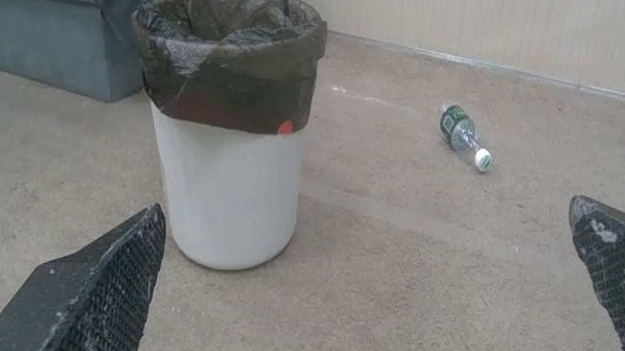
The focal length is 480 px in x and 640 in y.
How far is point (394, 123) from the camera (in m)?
1.110
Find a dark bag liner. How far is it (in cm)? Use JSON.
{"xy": [229, 54], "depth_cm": 55.1}
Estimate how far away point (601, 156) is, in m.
1.074
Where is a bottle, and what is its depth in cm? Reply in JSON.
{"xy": [459, 133], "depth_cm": 99.4}
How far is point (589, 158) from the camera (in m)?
1.060
